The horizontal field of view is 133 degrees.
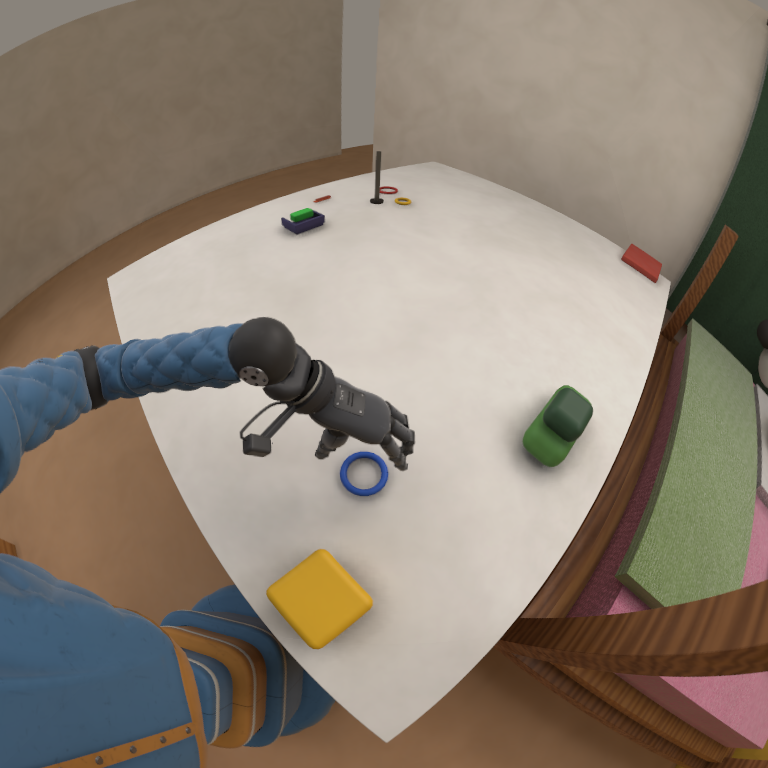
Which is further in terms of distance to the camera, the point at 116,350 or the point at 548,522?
the point at 548,522

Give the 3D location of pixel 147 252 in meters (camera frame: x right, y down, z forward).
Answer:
(-2.274, -1.265, 2.446)

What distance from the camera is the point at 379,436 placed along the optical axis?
0.393 metres

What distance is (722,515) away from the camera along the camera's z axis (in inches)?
22.61

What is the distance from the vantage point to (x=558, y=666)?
612 millimetres

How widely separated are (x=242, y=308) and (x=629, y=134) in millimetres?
2241

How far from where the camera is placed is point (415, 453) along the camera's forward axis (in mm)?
558

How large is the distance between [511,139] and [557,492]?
2353 millimetres

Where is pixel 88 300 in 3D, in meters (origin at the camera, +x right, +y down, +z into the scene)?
(-2.589, -0.731, 2.022)

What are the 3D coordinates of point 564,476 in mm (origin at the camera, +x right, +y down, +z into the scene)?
(334, 171, 535)

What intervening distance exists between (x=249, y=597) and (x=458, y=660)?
319 millimetres

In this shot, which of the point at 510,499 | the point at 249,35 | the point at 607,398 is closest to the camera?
the point at 510,499

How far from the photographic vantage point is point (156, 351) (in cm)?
31.4

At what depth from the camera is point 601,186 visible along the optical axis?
1.521 m

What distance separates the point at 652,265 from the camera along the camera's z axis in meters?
1.088

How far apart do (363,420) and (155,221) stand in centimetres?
414.7

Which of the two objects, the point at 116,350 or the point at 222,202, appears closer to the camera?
the point at 116,350

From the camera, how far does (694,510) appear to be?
0.599 metres

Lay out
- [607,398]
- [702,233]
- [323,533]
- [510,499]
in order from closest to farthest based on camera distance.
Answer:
[323,533]
[510,499]
[607,398]
[702,233]

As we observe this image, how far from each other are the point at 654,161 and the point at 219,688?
2742 mm

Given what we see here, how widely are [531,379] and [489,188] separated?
4.209 ft

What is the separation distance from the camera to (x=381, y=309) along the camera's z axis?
78.1 cm

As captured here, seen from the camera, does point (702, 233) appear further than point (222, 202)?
No
